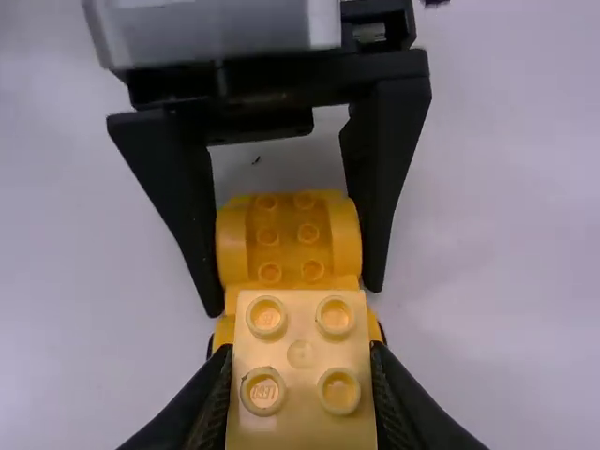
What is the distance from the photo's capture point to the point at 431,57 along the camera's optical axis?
0.789 feet

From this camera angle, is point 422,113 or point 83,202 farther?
point 83,202

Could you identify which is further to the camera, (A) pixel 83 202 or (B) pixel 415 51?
(A) pixel 83 202

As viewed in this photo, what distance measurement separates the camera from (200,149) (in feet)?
0.462

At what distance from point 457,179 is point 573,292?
0.072 m

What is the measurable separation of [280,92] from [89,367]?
0.429 ft

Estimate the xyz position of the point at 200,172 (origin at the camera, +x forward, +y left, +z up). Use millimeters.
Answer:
(135, 37, 21)

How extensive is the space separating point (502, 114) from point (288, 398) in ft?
0.680

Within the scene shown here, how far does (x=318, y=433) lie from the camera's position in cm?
7.5

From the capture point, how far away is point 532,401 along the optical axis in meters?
0.136

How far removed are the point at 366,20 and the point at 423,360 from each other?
0.412ft

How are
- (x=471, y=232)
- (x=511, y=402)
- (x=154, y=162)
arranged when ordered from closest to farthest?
1. (x=154, y=162)
2. (x=511, y=402)
3. (x=471, y=232)

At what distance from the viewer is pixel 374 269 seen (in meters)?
0.144

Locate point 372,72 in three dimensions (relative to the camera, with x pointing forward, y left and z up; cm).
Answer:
(11.5, -2.2, 4.9)

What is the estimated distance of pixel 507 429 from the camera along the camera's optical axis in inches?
5.16

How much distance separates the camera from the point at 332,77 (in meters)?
0.113

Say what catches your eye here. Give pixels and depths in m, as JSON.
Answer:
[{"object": "pale yellow block", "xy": [300, 379], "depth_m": 0.080}]

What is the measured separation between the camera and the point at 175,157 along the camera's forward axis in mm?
115
